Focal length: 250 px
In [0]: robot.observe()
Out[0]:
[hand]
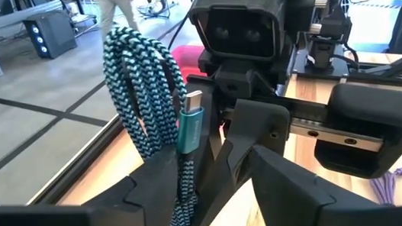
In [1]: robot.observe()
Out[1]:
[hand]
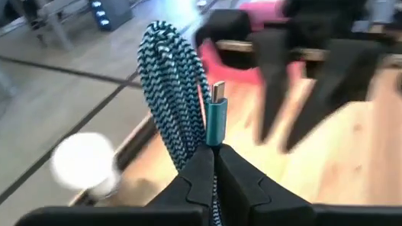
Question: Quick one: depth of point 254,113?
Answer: 439 mm.

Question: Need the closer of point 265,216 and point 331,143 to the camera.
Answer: Point 265,216.

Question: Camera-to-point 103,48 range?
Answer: 2884 mm.

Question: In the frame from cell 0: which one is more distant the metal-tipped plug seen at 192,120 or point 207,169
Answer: Point 207,169.

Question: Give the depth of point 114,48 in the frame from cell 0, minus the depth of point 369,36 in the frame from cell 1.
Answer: -68 mm.

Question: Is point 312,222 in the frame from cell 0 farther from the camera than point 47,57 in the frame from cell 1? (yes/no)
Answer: No.

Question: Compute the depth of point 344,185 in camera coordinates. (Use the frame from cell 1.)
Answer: 312 mm.

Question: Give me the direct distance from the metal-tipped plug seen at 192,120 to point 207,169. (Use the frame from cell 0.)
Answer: 64 mm.

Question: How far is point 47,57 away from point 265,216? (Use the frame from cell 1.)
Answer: 3566 mm.

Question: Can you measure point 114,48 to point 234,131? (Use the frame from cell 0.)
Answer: 87 mm.

